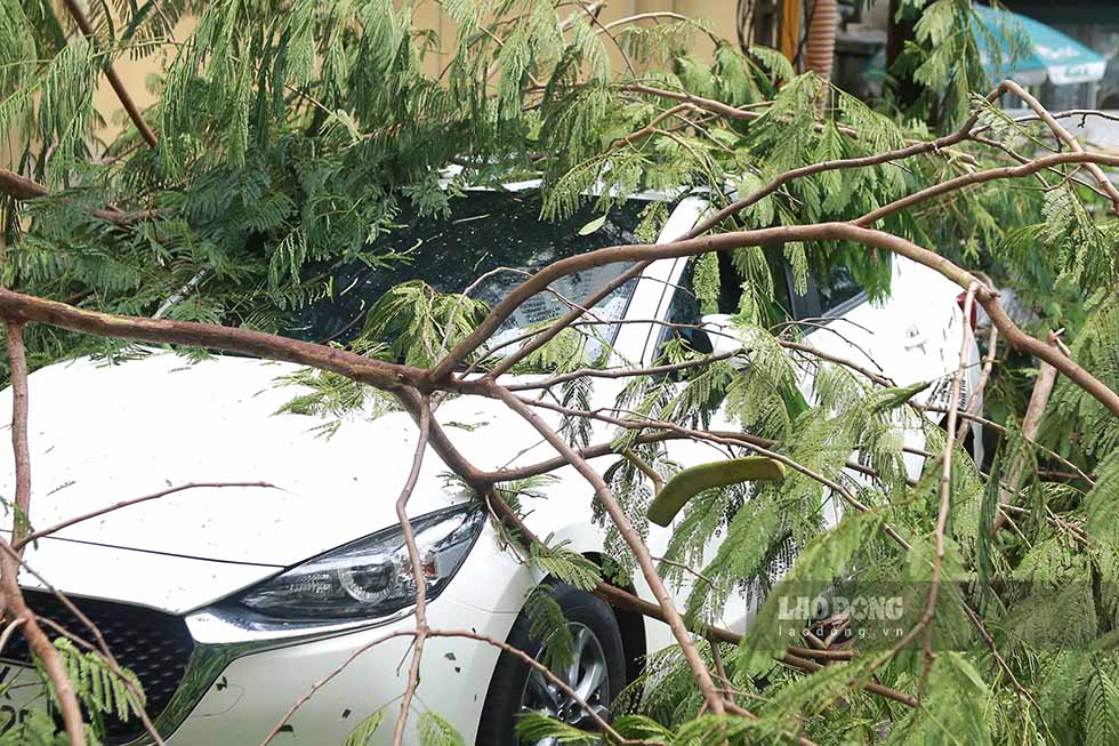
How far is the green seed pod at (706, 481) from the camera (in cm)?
216.0
